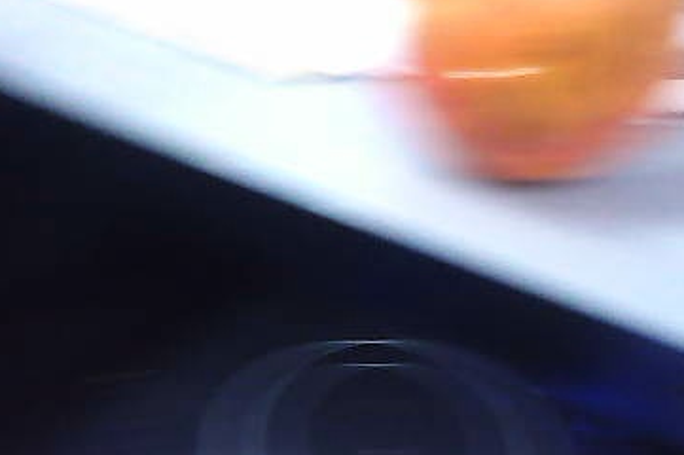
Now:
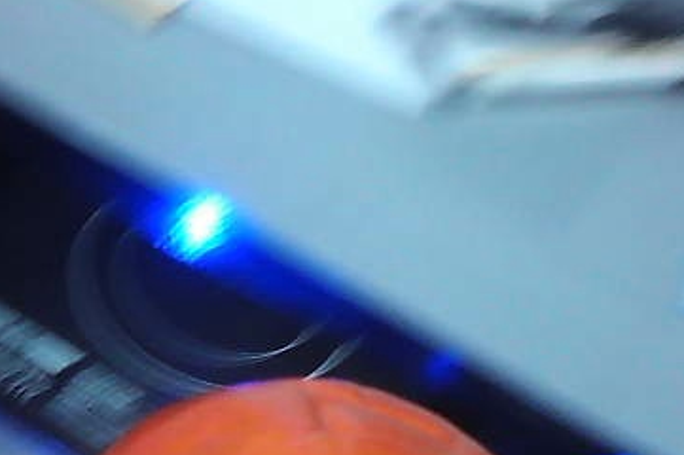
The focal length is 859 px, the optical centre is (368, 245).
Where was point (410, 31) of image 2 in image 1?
hidden
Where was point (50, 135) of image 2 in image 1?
[167, 182]
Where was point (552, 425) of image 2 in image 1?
out of view
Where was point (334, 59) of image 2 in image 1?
hidden
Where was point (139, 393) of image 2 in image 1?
out of view
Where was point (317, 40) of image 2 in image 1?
hidden
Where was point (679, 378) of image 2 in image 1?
out of view
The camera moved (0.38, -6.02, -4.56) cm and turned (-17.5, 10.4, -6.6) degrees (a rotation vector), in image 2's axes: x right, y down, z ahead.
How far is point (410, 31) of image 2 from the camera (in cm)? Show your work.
In image 1: hidden, so can't triangulate
Depth ≈ 31.3 cm
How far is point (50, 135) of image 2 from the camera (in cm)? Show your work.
In image 1: (167, 182)
Lens distortion: small
With the camera's turn undone = (167, 182) rotated by (17.5, -10.4, 6.6) degrees = (-5, -148)
Parallax in y = -148 - 135 = -283 px
Pixels from centre = -148 - 245 = -393 px
Depth = (focal length × move down - pixels from centre × move ahead) / parallax = (859 × (-6.02) - (-393) × (-4.56)) / (-283) = (-5171.18 - 1792.08) / (-283) = -6963.26 / (-283) = 24.6 cm
